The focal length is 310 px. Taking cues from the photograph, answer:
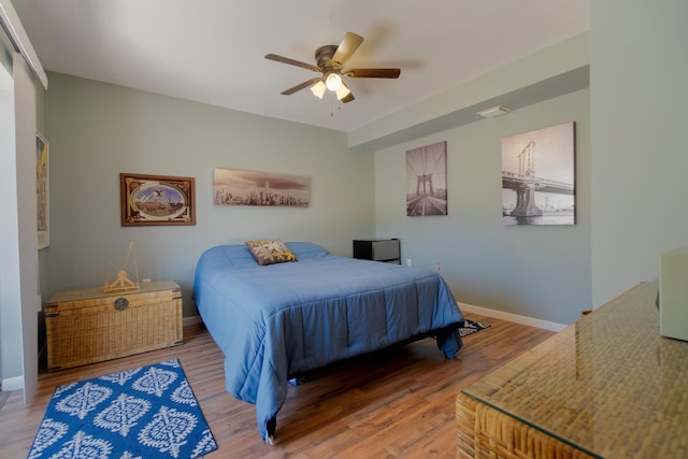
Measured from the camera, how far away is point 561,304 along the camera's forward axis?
3.01 metres

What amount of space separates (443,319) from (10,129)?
318 cm

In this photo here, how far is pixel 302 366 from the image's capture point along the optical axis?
1.79 metres

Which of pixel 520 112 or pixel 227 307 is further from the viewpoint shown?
pixel 520 112

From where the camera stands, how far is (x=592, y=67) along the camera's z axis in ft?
4.39

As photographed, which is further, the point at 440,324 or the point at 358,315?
the point at 440,324

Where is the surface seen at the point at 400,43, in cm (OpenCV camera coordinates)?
(45, -148, 247)

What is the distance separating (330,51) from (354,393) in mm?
2503

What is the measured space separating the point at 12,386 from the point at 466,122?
4.61 meters

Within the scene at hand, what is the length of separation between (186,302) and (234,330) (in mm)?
1927

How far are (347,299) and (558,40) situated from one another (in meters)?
2.59

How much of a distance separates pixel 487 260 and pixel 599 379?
341 centimetres

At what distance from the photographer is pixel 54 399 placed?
6.55 feet

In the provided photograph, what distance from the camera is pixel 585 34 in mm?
2330

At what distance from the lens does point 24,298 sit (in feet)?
6.27

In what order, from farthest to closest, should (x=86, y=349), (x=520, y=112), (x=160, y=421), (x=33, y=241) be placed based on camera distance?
(x=520, y=112) > (x=86, y=349) > (x=33, y=241) > (x=160, y=421)

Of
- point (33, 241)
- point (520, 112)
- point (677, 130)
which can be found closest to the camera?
point (677, 130)

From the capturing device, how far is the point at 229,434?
5.48ft

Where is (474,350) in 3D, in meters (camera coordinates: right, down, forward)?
(1.12, 1.05, 2.67)

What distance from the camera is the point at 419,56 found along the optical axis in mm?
2658

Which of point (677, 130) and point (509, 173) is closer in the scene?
point (677, 130)

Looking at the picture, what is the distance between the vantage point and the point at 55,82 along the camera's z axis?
2840 mm

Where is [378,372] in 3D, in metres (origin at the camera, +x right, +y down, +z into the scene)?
(0.26, 1.08, 2.35)
